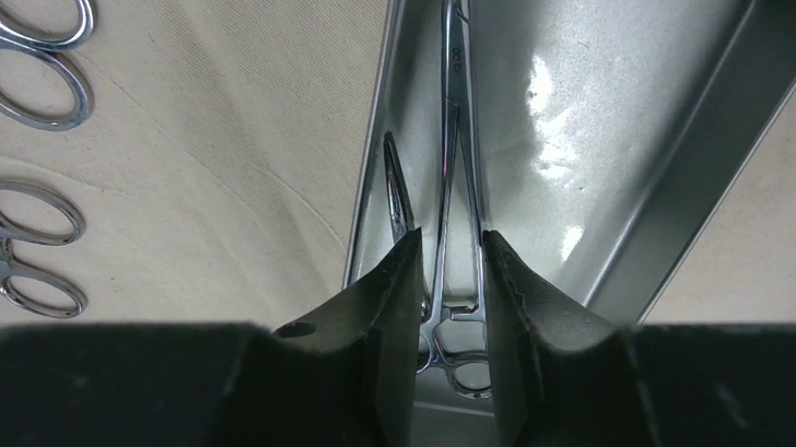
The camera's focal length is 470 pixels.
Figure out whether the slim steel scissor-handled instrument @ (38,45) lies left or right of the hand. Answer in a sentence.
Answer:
Relative to the gripper, the slim steel scissor-handled instrument @ (38,45) is on the left.
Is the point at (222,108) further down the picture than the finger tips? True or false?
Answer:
False.
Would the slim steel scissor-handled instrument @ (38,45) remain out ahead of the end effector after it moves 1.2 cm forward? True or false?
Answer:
True
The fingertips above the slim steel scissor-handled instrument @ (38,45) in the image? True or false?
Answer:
False.
